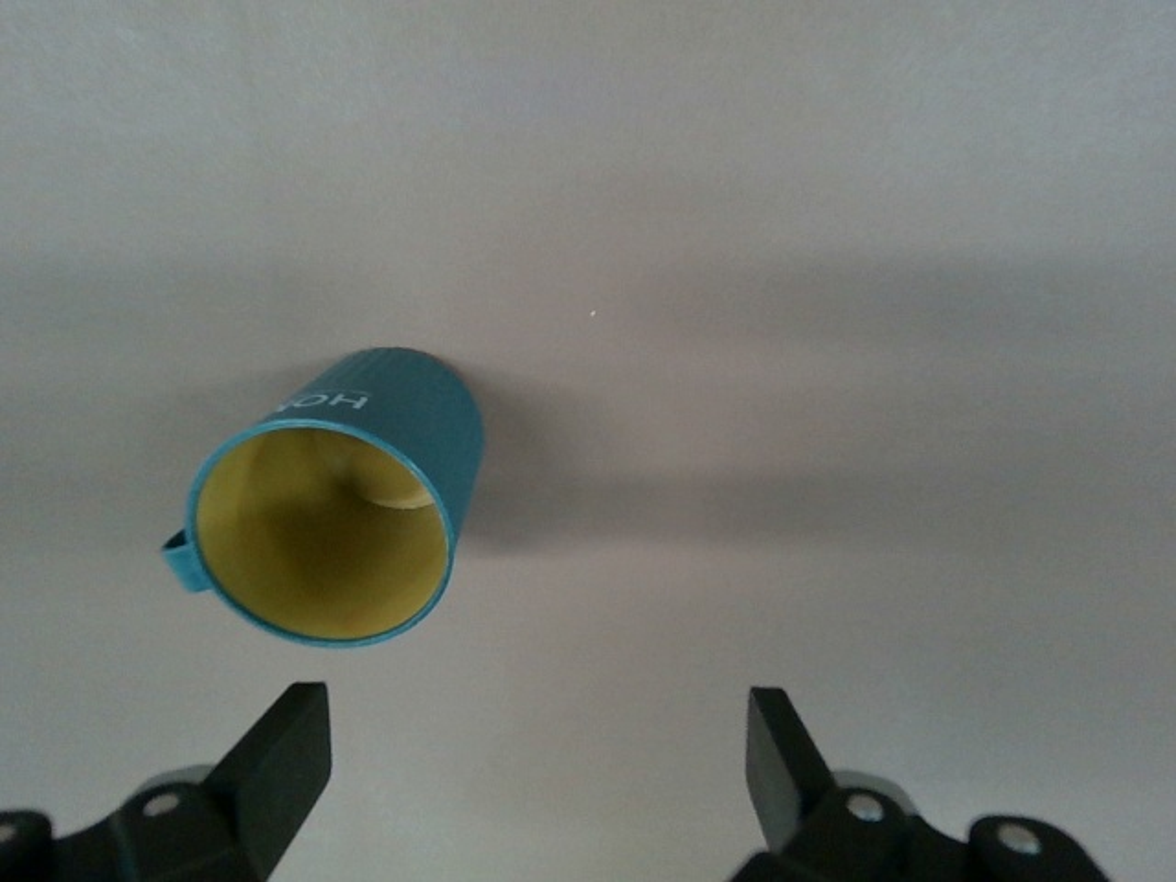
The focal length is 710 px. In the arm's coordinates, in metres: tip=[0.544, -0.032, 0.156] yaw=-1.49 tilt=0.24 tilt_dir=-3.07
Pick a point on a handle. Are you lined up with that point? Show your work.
Handle: at (180, 555)
Going straight down, the gripper lands at: (564, 449)
Error right in the picture ~ -0.130 m
Error up in the picture ~ -0.007 m
Picture right, in the arm's axes = (cos(yaw), sin(yaw)) = (cos(-1.49), sin(-1.49)) = (0.081, -0.997)
Picture up, in the arm's axes = (-sin(yaw), cos(yaw)) = (0.997, 0.081)
Move = error right * picture right + error up * picture up = -0.130 * (0.081, -0.997) + (-0.007) * (0.997, 0.081) = (-0.018, 0.129) m
Target = tip + move = (0.544, -0.032) + (-0.018, 0.129) = (0.526, 0.097) m
Length of the move = sqrt((-0.018)**2 + 0.129**2) = 0.130 m
Lined up (within 0.02 m)? 0.130 >= 0.02, so no
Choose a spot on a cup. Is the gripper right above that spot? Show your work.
Cup: at (324, 515)
Going straight down, the gripper lands at: (564, 449)
Error right in the picture ~ -0.101 m
Error up in the picture ~ -0.019 m
Picture right, in the arm's axes = (cos(yaw), sin(yaw)) = (cos(-1.49), sin(-1.49)) = (0.081, -0.997)
Picture up, in the arm's axes = (-sin(yaw), cos(yaw)) = (0.997, 0.081)
Move = error right * picture right + error up * picture up = -0.101 * (0.081, -0.997) + (-0.019) * (0.997, 0.081) = (-0.027, 0.099) m
Target = tip + move = (0.544, -0.032) + (-0.027, 0.099) = (0.517, 0.067) m
Length of the move = sqrt((-0.027)**2 + 0.099**2) = 0.103 m
Lined up (within 0.02 m)? 0.103 >= 0.02, so no
